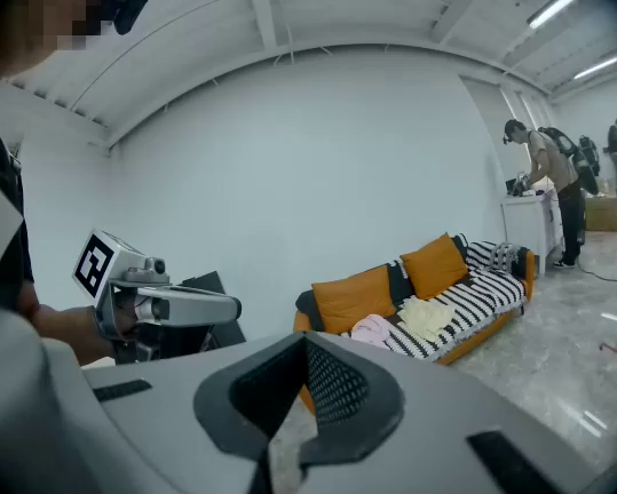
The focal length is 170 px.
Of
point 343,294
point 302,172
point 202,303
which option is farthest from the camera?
point 302,172

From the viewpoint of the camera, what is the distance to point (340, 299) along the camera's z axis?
3.661ft

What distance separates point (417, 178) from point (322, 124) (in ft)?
2.995

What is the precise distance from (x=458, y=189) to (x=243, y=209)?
1918mm

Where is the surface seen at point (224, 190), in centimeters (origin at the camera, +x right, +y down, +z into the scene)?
(-66.6, -45.4, 127.4)

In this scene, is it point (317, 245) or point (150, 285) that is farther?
point (317, 245)

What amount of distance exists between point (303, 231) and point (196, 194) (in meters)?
0.955

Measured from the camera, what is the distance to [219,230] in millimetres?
1294

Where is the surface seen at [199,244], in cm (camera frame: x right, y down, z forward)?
(-90.0, -2.5, 130.2)

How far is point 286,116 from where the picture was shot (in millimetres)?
1234

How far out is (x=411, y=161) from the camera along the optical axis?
1267 millimetres

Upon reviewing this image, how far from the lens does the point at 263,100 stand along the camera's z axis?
1.218m

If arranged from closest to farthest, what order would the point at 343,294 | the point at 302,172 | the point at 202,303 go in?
the point at 202,303 → the point at 343,294 → the point at 302,172

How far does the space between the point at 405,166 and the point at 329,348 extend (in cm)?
160.8

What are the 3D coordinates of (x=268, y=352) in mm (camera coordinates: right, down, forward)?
(-21, 55, 80)

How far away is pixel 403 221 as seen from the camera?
4.273 ft

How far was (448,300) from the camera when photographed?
0.940 metres

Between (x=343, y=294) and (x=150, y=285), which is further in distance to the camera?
(x=343, y=294)

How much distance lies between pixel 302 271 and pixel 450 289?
1112mm

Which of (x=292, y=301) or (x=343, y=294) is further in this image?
(x=292, y=301)

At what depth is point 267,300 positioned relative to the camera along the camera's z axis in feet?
4.390

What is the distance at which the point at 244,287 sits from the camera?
52.24 inches

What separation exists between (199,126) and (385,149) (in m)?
1.632
